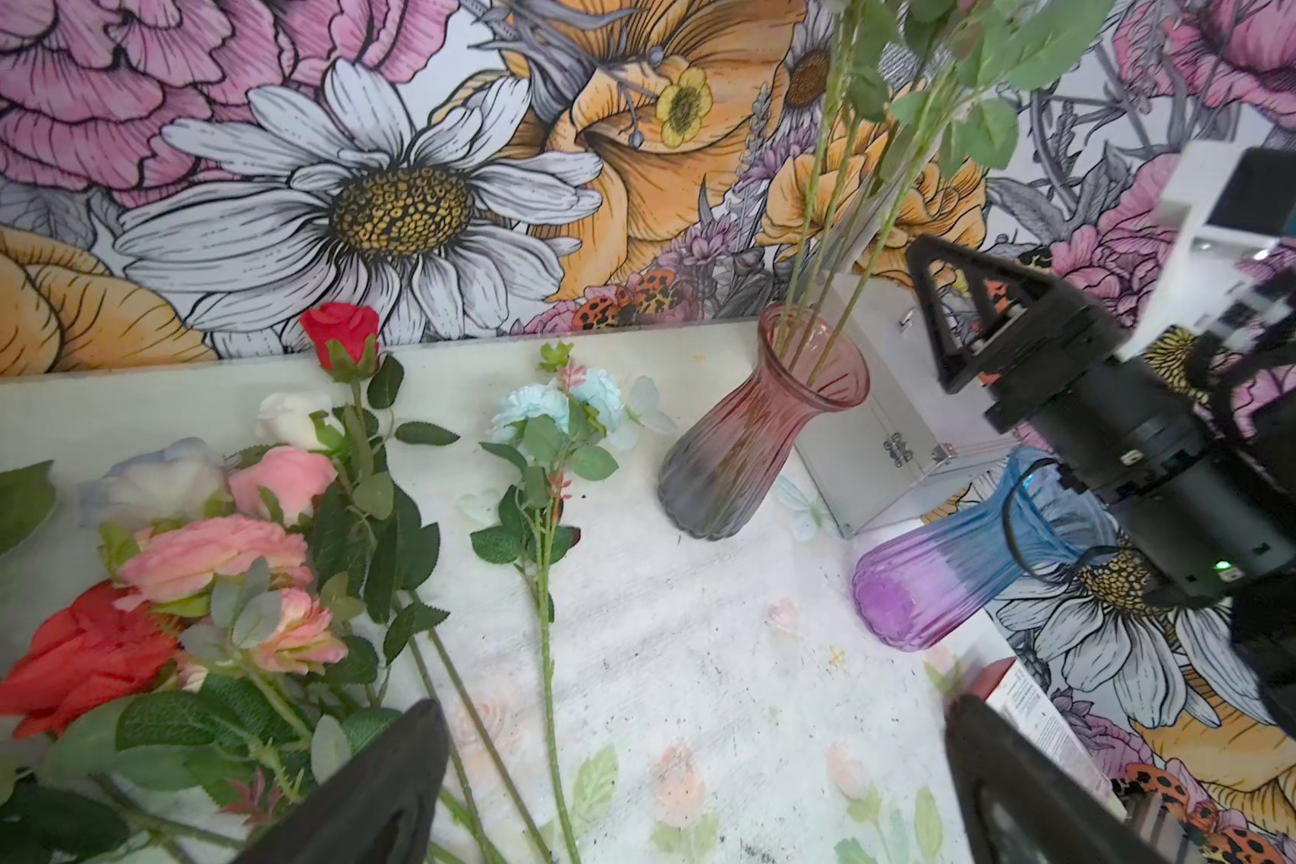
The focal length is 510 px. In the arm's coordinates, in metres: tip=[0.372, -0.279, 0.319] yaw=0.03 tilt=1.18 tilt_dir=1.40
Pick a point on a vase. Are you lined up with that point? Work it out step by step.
Vase: at (726, 460)
Spot straight below the gripper: (491, 828)
Offset right in the picture ≈ 0.126 m
Offset up in the picture ≈ 0.244 m
Picture right, in the arm's axes = (cos(yaw), sin(yaw)) = (cos(0.03), sin(0.03)) = (1.000, 0.030)
Picture up, in the arm's axes = (-sin(yaw), cos(yaw)) = (-0.030, 1.000)
Move = offset right × picture right + offset up × picture up = 0.126 × (1.000, 0.030) + 0.244 × (-0.030, 1.000) = (0.119, 0.248) m
Goal = tip + move = (0.372, -0.279) + (0.119, 0.248) = (0.491, -0.031) m
Length of the move = √(0.119² + 0.248²) = 0.275 m
Lined up (within 0.02 m)? 0.275 ≥ 0.02, so no
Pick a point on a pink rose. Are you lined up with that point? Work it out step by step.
Pink rose: at (296, 472)
Spot straight below the gripper: (491, 828)
Offset right in the picture ≈ -0.175 m
Offset up in the picture ≈ 0.179 m
Picture right, in the arm's axes = (cos(yaw), sin(yaw)) = (cos(0.03), sin(0.03)) = (1.000, 0.030)
Picture up, in the arm's axes = (-sin(yaw), cos(yaw)) = (-0.030, 1.000)
Move = offset right × picture right + offset up × picture up = -0.175 × (1.000, 0.030) + 0.179 × (-0.030, 1.000) = (-0.180, 0.174) m
Goal = tip + move = (0.372, -0.279) + (-0.180, 0.174) = (0.192, -0.105) m
Length of the move = √((-0.180)² + 0.174²) = 0.250 m
Lined up (within 0.02 m)? 0.250 ≥ 0.02, so no
